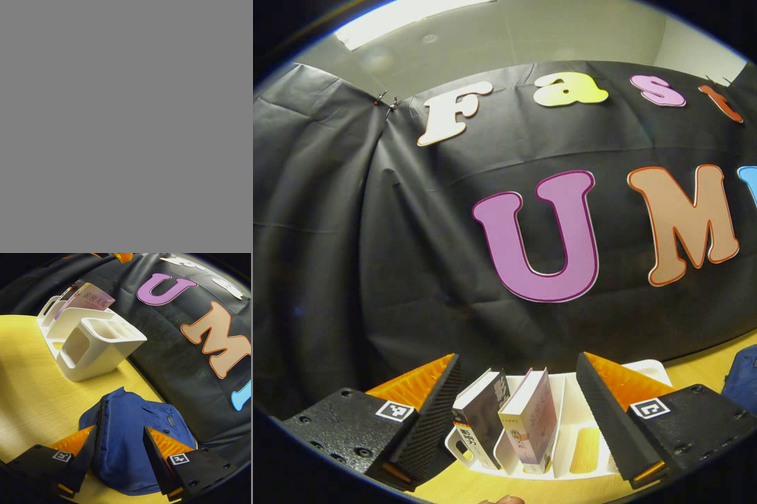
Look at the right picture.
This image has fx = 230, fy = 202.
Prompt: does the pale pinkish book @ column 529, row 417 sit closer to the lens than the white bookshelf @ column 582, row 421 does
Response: yes

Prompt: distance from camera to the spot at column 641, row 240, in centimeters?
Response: 44.2 centimeters

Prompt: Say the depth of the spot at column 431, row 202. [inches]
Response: 23.4 inches

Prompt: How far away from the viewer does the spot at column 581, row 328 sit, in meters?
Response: 0.504 meters

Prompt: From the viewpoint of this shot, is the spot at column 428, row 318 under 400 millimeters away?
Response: no

